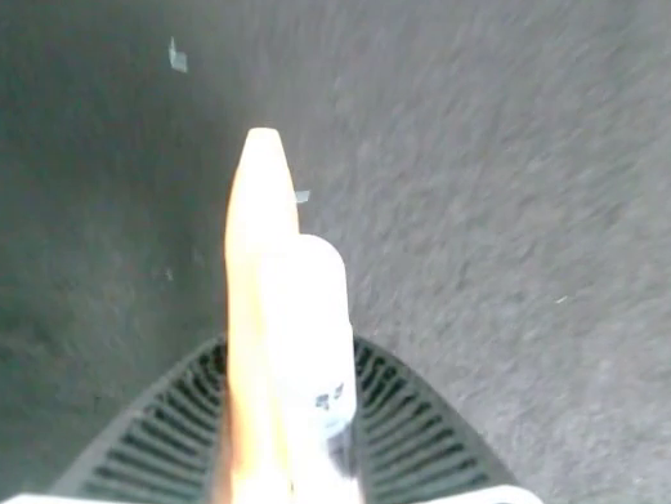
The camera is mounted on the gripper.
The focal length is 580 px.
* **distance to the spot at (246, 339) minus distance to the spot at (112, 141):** -6.0 cm
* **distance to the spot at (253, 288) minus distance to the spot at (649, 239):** -6.4 cm
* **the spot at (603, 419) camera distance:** 18.0 cm
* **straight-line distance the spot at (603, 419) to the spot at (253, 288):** 12.8 cm
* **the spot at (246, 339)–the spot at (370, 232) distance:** 7.2 cm
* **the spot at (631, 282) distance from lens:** 17.4 cm
